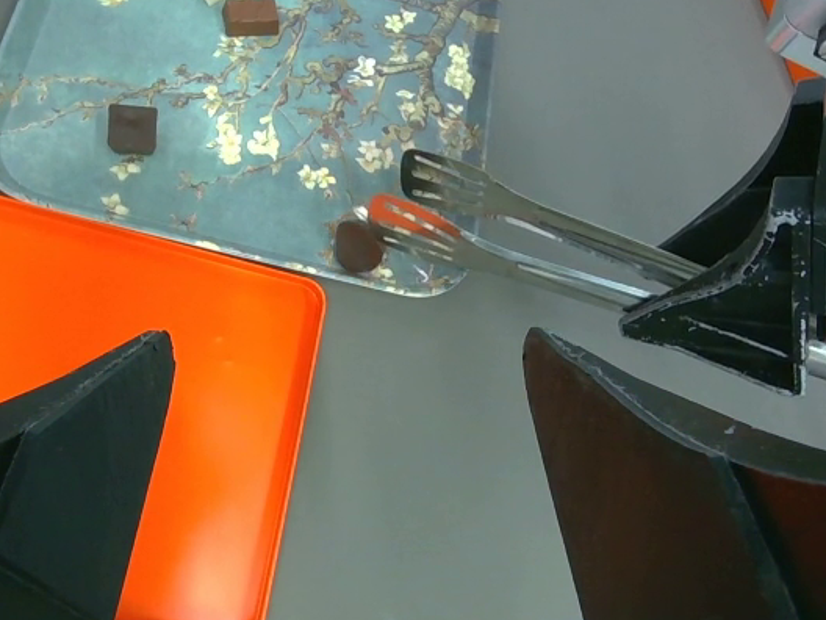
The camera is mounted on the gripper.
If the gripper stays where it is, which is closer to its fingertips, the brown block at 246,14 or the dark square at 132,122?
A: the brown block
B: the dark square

B

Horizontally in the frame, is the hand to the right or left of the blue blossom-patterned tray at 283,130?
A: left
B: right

B

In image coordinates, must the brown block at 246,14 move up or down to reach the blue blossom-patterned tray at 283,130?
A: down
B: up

A

